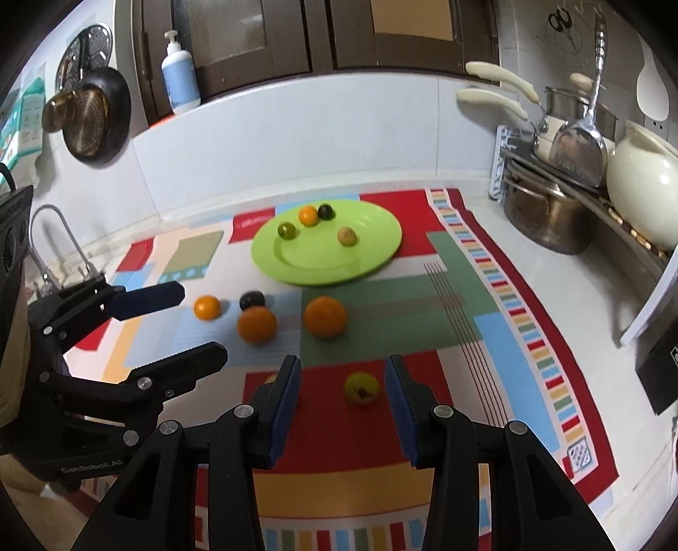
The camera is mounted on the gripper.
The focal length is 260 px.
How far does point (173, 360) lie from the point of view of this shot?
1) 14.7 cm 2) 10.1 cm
2) 10.1 cm
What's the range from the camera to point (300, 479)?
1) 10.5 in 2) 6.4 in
2) 6.4 in
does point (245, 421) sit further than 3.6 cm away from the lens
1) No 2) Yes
2) Yes
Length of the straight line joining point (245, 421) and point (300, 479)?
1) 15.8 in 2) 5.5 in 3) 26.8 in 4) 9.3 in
2) 5.5 in
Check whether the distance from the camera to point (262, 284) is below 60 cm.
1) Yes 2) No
1) Yes
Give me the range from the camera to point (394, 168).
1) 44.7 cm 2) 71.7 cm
1) 44.7 cm
